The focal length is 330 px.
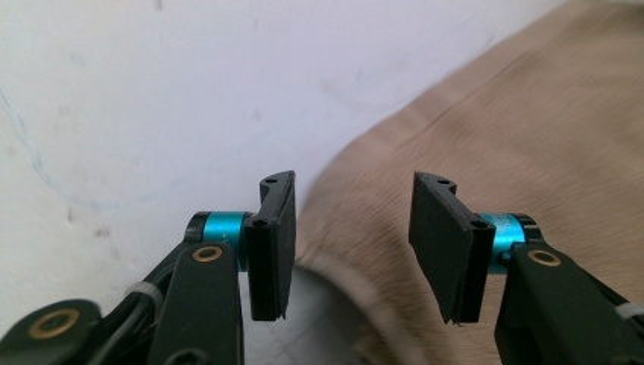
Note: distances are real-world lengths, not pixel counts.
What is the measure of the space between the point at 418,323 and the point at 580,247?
0.09 m

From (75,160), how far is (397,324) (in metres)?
0.15

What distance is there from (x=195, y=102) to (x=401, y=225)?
11.6 centimetres

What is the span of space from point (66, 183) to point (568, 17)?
322 millimetres

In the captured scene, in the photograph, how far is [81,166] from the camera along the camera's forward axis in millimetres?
139

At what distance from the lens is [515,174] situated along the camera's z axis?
0.17 meters

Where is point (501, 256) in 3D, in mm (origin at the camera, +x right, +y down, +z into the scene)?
(42, 17, 77)

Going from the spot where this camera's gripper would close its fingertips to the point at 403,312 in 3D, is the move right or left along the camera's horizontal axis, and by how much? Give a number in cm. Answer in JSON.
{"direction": "right", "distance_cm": 2.1}

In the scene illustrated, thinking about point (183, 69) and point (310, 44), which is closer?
point (183, 69)

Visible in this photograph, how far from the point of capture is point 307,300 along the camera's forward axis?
0.414ft

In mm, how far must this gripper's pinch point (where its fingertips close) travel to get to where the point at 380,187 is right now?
43

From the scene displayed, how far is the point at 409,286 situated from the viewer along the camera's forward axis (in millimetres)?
131

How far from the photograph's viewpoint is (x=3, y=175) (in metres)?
0.13

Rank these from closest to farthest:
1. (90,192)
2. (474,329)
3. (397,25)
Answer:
1. (474,329)
2. (90,192)
3. (397,25)

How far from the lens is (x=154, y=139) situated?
0.15m

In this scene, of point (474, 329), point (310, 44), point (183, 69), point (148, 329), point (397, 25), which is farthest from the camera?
point (397, 25)

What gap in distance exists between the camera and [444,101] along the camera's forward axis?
0.605ft

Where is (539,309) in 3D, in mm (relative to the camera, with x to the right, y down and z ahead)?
(38, 22, 57)

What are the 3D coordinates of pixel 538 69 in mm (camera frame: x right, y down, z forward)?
(137, -72, 207)

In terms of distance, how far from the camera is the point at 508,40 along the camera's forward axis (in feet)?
0.74

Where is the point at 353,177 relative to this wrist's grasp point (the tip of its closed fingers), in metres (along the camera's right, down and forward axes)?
(0.005, -0.010, 0.041)

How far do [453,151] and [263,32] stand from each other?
0.424ft

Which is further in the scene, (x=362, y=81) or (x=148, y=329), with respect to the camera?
(x=362, y=81)

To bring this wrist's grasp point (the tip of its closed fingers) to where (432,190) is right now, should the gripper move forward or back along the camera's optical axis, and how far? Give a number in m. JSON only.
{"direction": "back", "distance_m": 0.021}

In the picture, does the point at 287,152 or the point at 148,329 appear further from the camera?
the point at 287,152

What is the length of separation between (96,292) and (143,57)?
0.397ft

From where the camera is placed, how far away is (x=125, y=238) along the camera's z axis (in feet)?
0.42
